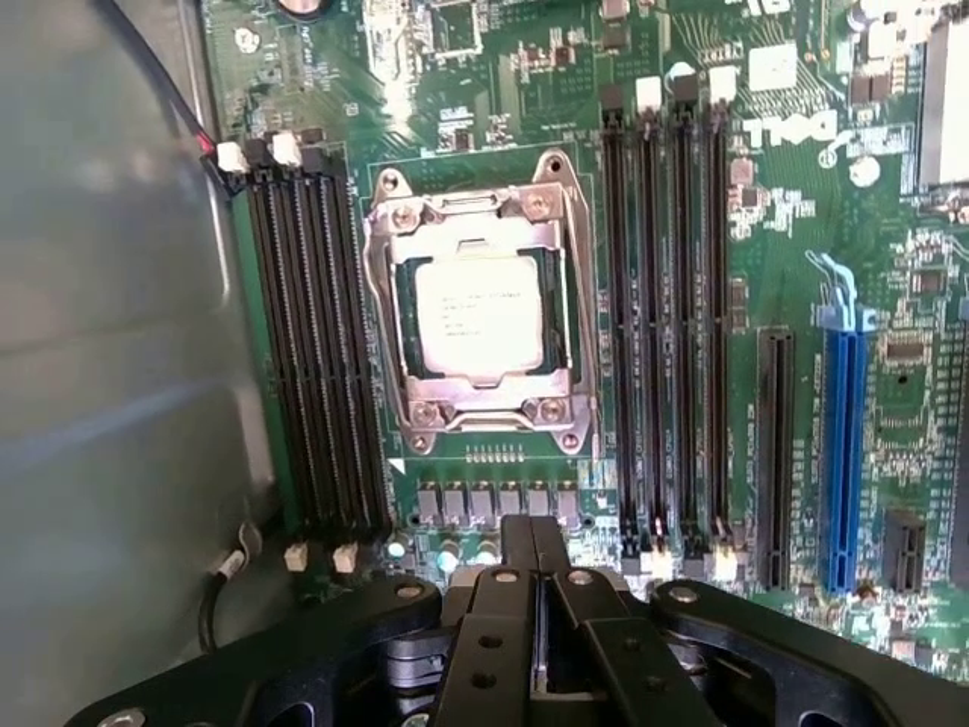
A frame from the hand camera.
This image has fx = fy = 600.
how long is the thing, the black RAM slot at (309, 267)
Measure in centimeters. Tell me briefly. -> I make the black RAM slot at (309, 267) about 13.7 centimetres.
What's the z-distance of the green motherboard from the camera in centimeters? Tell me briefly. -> Depth: 19.4 centimetres.
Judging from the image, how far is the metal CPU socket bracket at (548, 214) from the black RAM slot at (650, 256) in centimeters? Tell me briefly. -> roughly 3.6 centimetres
